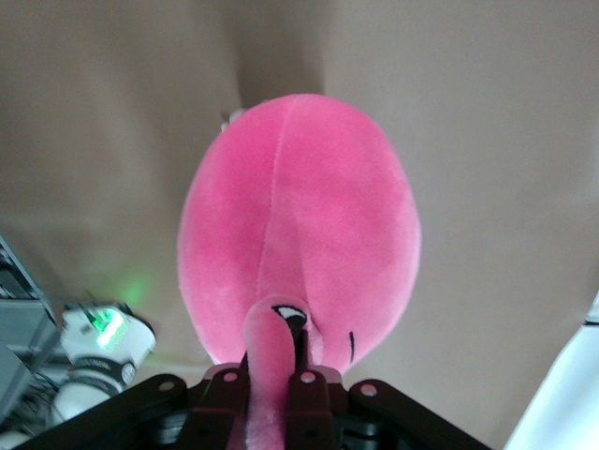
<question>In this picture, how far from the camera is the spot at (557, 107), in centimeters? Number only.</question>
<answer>48.7</answer>
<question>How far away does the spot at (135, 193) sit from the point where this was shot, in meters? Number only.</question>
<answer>0.649</answer>
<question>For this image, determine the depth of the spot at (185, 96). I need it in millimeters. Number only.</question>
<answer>526</answer>
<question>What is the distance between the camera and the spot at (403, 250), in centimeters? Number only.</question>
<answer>20.4</answer>
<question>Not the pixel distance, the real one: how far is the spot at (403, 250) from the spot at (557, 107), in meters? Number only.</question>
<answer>0.441</answer>
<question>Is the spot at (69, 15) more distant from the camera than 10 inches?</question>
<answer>yes</answer>
